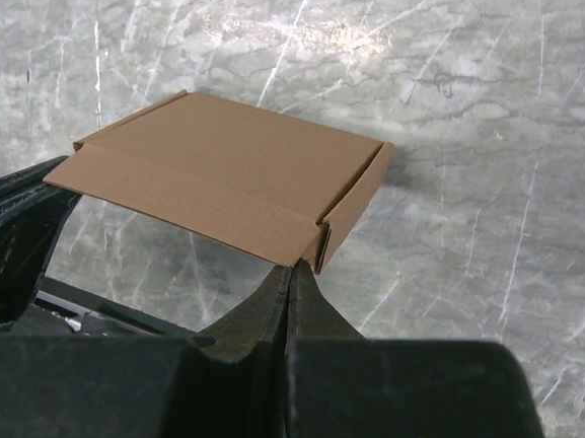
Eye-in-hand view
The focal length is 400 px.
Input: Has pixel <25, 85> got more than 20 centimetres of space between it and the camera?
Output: Yep
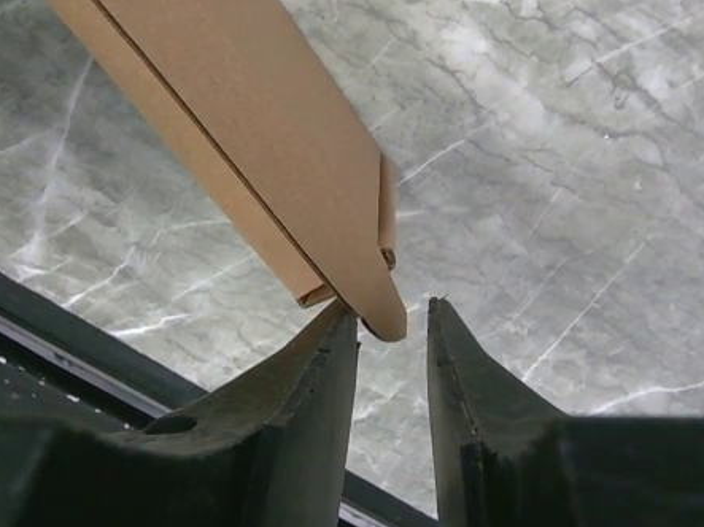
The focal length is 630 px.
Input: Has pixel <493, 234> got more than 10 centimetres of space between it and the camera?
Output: Yep
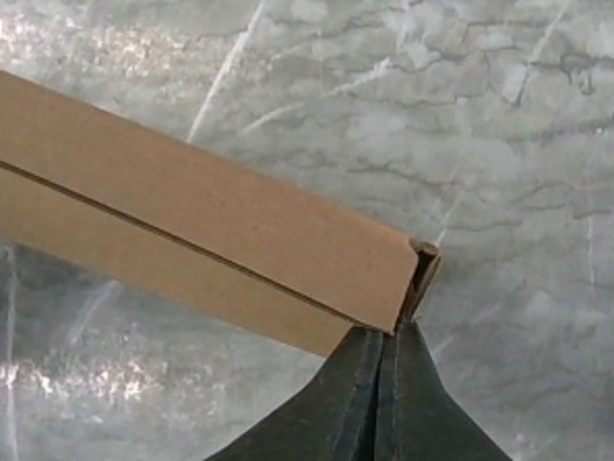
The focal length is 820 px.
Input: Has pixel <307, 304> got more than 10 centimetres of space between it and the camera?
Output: Yep
